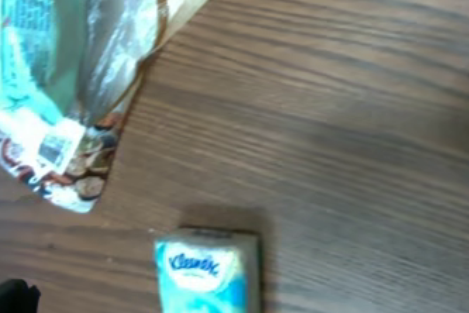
**The gripper stays where it is. In which sideways direction in the picture should the Kleenex pack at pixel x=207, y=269 be moved to line up with it?
A) left B) right**
B) right

**Assess: does a 0.2 m forward motion of the gripper take the fingertips past the Kleenex pack?
A) Yes B) No**
A) Yes

